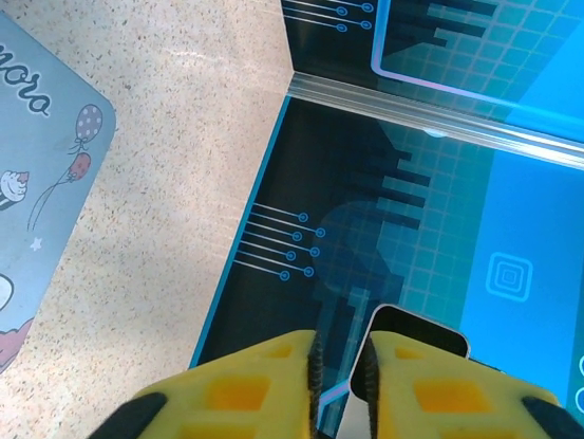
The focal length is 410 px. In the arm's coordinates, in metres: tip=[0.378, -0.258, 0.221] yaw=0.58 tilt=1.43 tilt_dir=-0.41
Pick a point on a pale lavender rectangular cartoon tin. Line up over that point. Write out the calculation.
Pale lavender rectangular cartoon tin: at (57, 122)
Spot straight below the gripper: left of the image
Offset right in the image: about 0.042 m
Offset up in the image: about -0.058 m
Image right, in the arm's axes = (cos(yaw), sin(yaw)) = (cos(0.58), sin(0.58)) = (0.836, 0.548)
Image up, in the arm's axes = (-sin(yaw), cos(yaw)) = (-0.548, 0.836)
Move = offset right * image right + offset up * image up = 0.042 * (0.836, 0.548) + (-0.058) * (-0.548, 0.836) = (0.067, -0.025) m
Goal = tip + move = (0.378, -0.258) + (0.067, -0.025) = (0.445, -0.283) m
Length of the move = sqrt(0.067^2 + (-0.025)^2) = 0.072 m
Lined up to begin with (within 0.02 m)? 0.072 >= 0.02, so no
